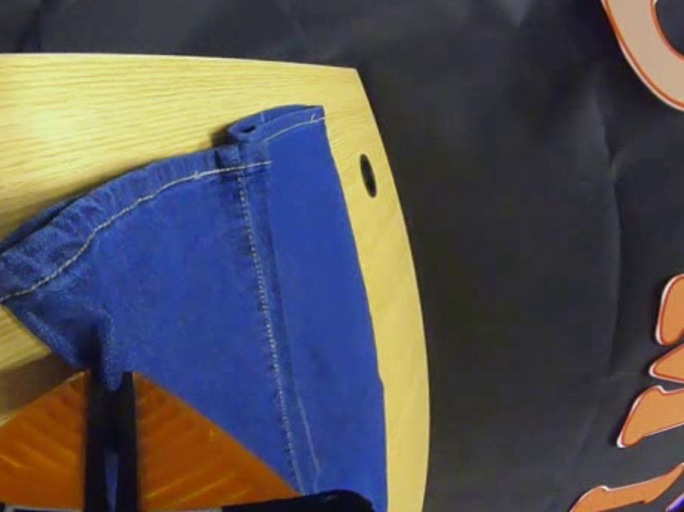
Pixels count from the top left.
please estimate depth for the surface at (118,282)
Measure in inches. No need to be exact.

approximately 7 inches

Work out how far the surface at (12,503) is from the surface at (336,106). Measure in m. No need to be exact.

approximately 0.56 metres

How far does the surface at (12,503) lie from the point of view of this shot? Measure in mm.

approximately 64 millimetres

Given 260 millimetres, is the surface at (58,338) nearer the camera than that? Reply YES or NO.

YES

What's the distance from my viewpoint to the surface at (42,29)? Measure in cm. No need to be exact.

approximately 58 centimetres

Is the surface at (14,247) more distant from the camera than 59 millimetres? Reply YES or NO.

YES

